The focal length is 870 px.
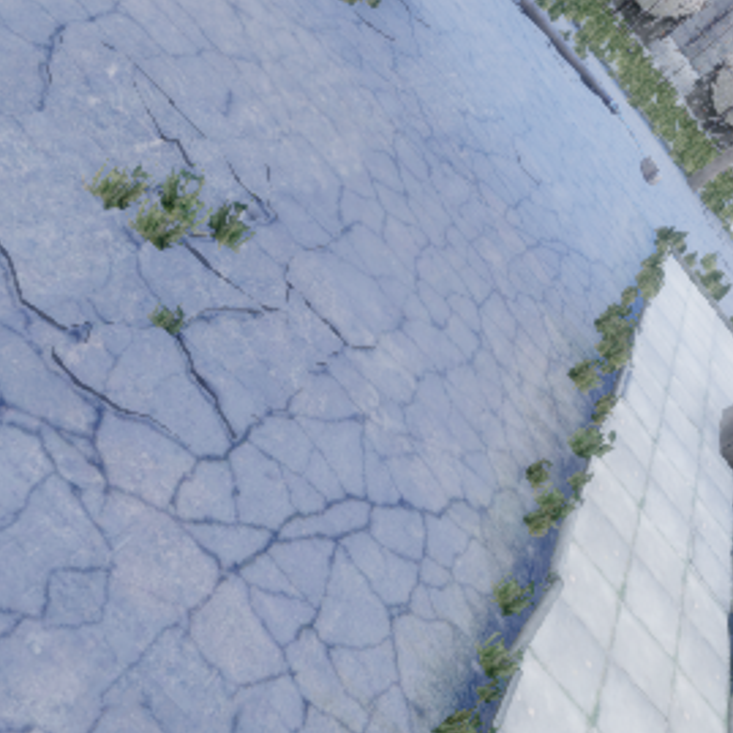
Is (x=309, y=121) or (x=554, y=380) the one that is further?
(x=554, y=380)

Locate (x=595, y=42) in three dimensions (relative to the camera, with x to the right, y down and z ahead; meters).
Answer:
(7.42, -10.24, 28.08)

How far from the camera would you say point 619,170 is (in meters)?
21.2

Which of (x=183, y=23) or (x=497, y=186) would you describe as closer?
(x=183, y=23)

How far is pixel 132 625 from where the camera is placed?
5.05m

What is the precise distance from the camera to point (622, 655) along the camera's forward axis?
863 cm

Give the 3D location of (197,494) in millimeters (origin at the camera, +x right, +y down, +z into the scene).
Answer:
(-1115, 885, 5964)

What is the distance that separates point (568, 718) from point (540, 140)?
12.6 meters

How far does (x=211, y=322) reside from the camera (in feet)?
23.3

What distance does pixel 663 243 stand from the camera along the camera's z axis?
1938 cm

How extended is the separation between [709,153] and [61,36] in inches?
1171

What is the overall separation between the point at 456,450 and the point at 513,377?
2198 millimetres

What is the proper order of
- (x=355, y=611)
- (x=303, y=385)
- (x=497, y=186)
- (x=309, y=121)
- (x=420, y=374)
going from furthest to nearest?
(x=497, y=186) > (x=309, y=121) > (x=420, y=374) > (x=303, y=385) > (x=355, y=611)

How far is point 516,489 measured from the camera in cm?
902

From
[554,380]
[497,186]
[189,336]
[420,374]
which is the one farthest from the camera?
[497,186]

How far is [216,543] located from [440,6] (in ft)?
46.9

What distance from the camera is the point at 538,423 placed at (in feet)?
33.7

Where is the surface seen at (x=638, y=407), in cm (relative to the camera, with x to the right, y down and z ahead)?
(418, 65, 1293)

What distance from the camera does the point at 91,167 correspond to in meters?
7.15

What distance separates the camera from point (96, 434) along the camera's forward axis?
224 inches

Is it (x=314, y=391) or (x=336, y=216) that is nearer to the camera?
(x=314, y=391)

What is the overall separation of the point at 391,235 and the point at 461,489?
11.1 feet

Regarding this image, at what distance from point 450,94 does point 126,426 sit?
35.0ft
